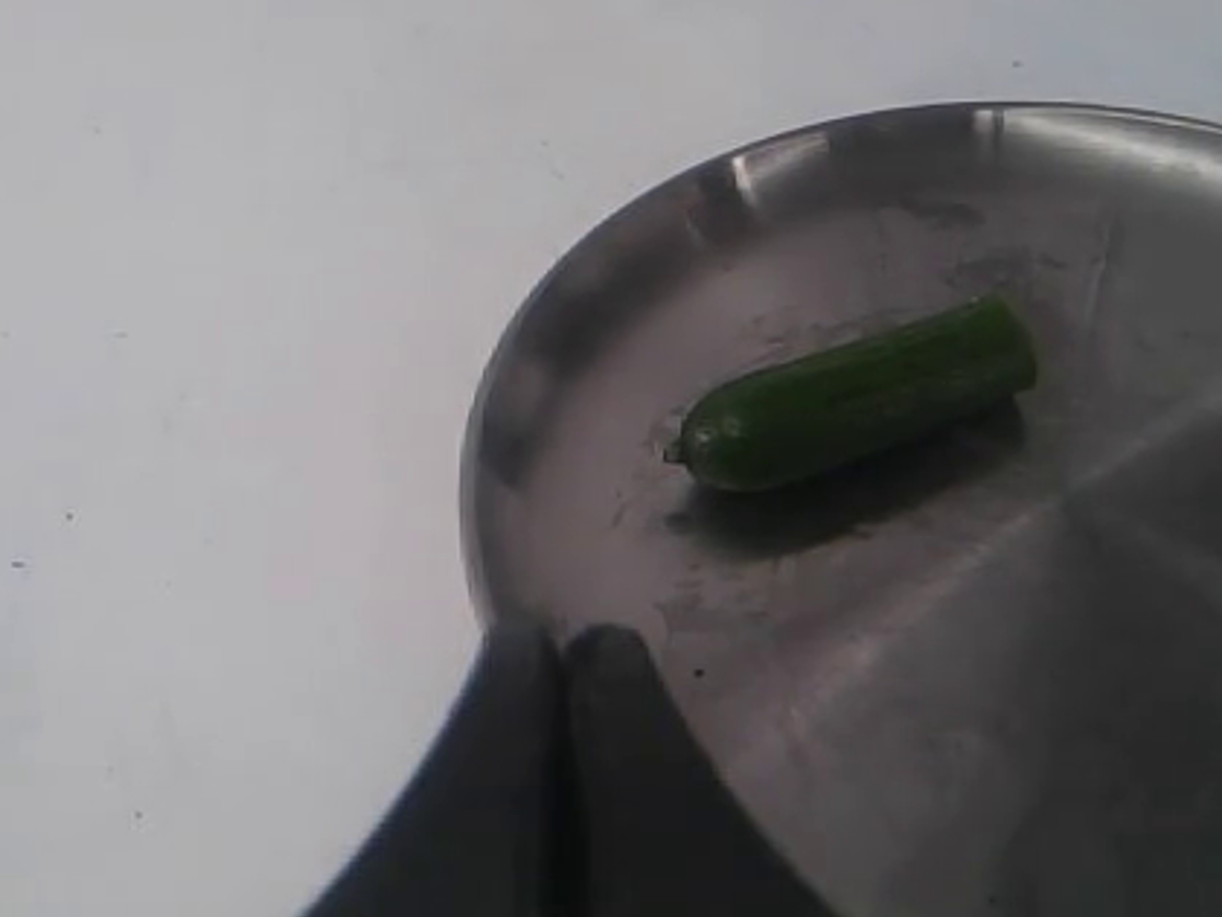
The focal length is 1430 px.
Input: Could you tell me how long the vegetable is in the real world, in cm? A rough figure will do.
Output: That's around 9 cm.
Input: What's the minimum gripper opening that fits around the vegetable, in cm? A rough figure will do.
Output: 3 cm or so.
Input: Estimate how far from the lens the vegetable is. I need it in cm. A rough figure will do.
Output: Approximately 31 cm.
